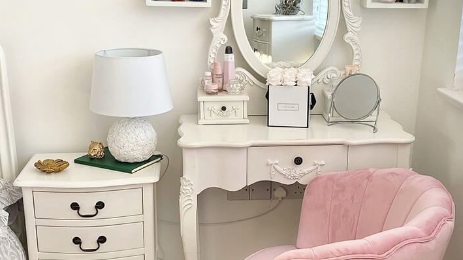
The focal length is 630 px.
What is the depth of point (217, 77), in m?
2.379
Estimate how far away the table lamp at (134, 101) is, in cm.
216.4
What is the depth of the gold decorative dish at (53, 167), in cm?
225.2
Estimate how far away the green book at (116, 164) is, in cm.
231.2
